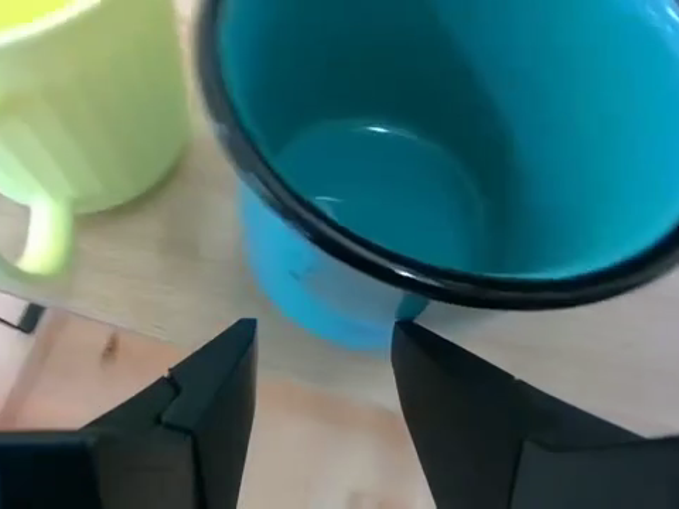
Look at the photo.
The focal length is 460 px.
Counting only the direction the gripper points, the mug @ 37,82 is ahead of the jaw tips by 0.4 inches.
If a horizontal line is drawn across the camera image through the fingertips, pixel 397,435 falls below it.
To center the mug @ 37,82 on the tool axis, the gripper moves 2.6 inches to the left and 2.3 inches up.
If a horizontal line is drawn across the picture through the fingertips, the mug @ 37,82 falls above it.
